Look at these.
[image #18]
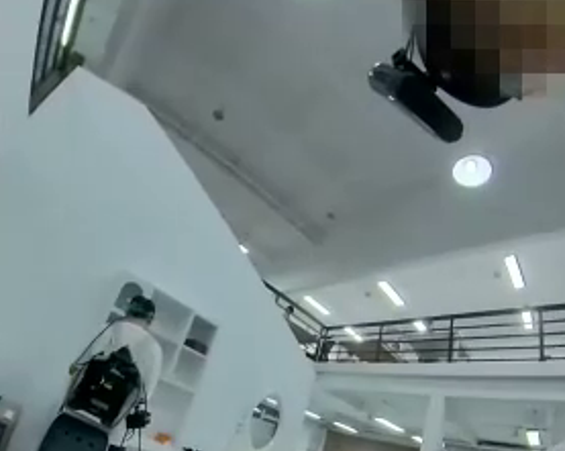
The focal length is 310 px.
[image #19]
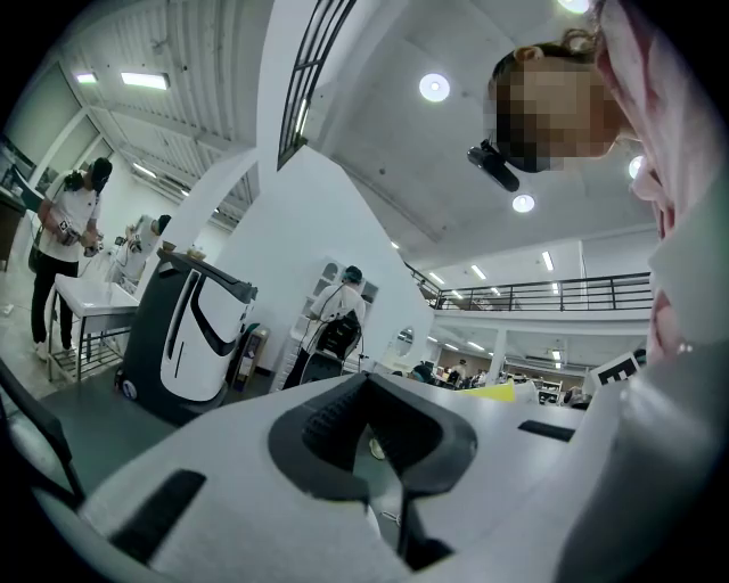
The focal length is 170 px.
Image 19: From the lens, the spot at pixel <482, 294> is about 5.09 metres away.
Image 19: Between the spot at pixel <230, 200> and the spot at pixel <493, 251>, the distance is 7.79 metres.
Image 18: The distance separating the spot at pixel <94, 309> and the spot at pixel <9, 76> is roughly 1.74 metres.
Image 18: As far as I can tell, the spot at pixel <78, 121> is 2.45 metres from the camera.
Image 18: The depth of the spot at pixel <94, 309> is 1.94 metres.
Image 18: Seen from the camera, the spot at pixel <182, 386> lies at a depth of 2.07 metres.
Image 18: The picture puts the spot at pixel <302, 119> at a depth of 5.59 metres.
